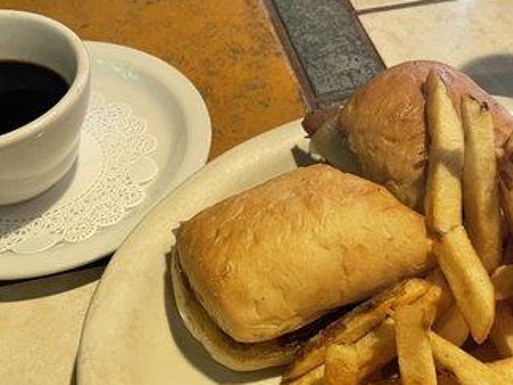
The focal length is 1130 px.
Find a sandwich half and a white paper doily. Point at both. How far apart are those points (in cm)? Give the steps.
Sandwich half: pixel (289, 263), depth: about 44.9 cm
White paper doily: pixel (61, 204), depth: about 52.6 cm
Gap in the image plane: about 11.1 cm
Depth gap = 52.6 - 44.9 = 7.7 cm
Total distance = sqrt(gap in the image plane^2 + depth gap^2) = sqrt(11.1^2 + 7.7^2) = 13.5 cm
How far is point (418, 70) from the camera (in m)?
0.491
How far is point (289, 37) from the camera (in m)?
0.644
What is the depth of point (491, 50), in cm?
64.0
